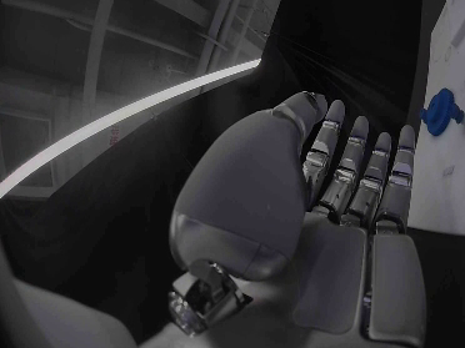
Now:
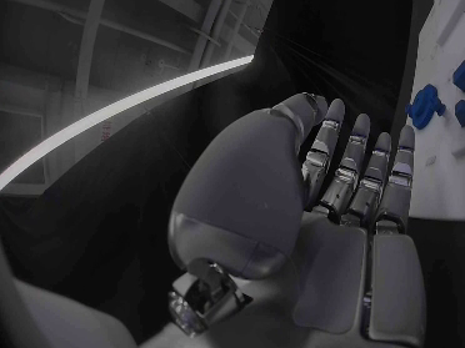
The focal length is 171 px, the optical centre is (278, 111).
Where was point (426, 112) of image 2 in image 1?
[443, 119]
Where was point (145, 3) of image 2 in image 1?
[152, 9]
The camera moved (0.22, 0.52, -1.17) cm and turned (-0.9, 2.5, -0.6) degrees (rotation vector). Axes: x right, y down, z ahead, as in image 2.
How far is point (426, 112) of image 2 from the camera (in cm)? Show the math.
Same point in image 1: (443, 119)
Lens distortion: too large to triangulate
Depth ~ 16.4 cm
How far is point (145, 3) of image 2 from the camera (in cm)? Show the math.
Same point in image 1: (152, 9)
Lens distortion: too large to triangulate
Depth ~ 168.6 cm
